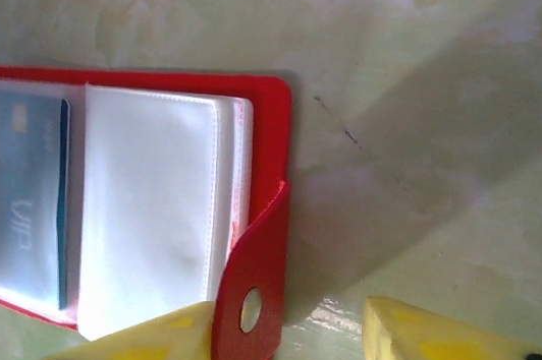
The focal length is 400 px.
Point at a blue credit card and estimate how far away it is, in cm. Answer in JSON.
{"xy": [22, 127], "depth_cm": 15.1}
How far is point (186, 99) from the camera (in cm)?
12.4
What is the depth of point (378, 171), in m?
0.108
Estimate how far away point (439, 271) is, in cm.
10.3
